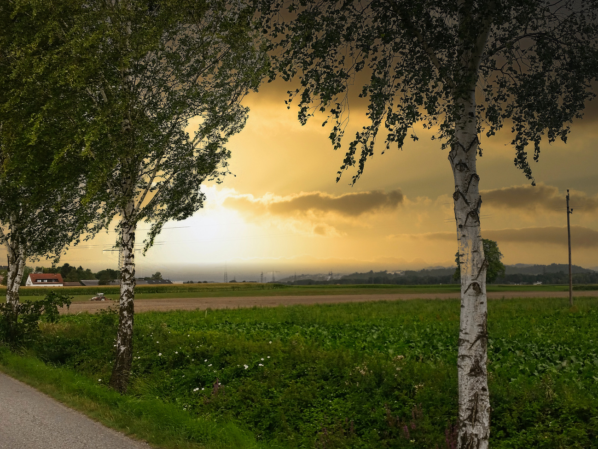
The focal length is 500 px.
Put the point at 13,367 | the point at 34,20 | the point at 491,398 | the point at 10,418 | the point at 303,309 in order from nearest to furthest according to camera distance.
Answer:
the point at 491,398 → the point at 10,418 → the point at 34,20 → the point at 13,367 → the point at 303,309

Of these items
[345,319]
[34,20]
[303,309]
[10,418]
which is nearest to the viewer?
[10,418]

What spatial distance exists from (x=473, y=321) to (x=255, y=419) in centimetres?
675

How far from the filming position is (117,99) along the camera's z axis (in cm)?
1464

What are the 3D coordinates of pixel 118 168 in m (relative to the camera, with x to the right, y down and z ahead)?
(-5.44, -1.71, 15.61)

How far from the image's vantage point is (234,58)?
16.2m

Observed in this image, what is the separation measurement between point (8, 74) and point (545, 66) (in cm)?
1538

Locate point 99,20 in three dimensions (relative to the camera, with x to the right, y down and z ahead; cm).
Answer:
(-563, -578, 1452)

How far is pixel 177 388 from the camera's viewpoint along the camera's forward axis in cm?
1484

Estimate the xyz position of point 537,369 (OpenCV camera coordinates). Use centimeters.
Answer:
(673, 408, 1395)

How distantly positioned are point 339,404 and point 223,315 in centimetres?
2969

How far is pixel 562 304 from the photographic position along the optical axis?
47.4m

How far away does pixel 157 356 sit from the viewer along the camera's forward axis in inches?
695

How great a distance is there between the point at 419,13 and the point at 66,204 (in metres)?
13.9

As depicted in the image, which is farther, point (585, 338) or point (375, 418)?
point (585, 338)

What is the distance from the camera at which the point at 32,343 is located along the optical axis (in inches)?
902

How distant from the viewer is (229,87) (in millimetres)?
16474

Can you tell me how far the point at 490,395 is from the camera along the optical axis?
997 centimetres

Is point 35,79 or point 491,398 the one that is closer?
point 491,398

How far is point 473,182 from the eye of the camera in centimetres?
702

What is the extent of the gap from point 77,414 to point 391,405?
7709 mm

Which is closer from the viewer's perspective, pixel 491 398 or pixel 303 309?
pixel 491 398

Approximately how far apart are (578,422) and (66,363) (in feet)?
58.5
